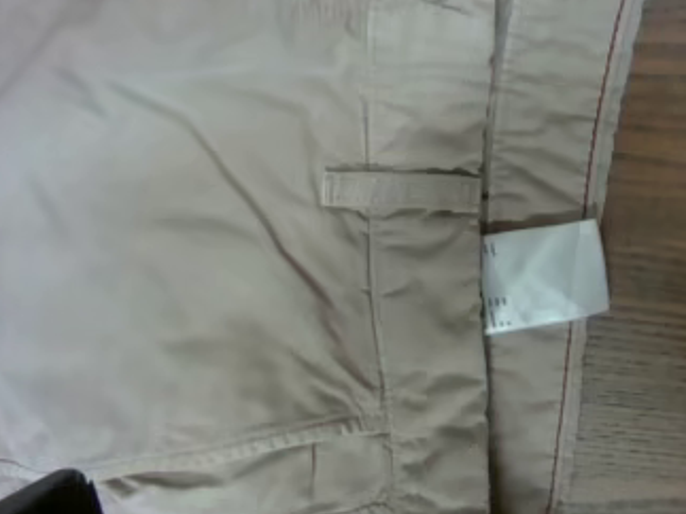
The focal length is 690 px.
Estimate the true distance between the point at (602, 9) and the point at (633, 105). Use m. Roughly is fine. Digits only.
0.03

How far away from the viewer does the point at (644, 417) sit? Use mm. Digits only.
245

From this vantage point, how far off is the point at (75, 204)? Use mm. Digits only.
297

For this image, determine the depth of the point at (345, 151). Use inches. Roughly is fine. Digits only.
10

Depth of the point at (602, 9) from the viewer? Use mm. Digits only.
210

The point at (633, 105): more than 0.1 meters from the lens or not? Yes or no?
yes

